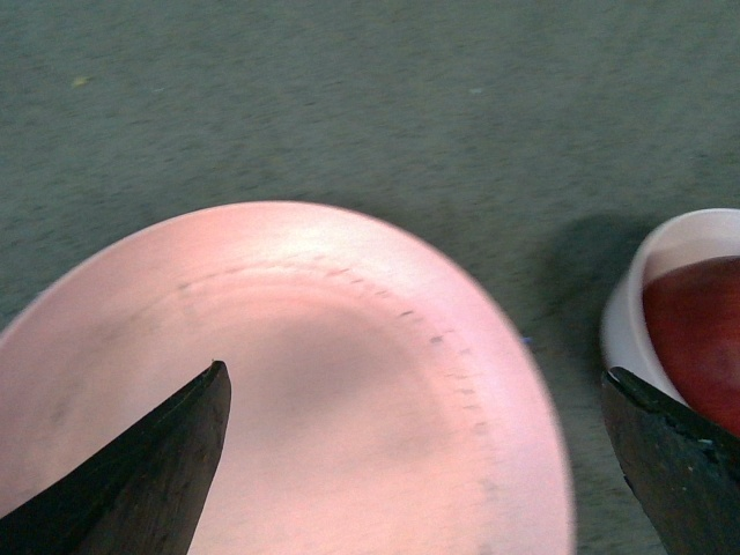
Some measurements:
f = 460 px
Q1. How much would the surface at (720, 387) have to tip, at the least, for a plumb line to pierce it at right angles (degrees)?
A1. 72

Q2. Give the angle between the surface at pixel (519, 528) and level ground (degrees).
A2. 43

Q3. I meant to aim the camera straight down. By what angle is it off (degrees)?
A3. 28

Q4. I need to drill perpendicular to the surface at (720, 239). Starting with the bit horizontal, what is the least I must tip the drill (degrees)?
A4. 23

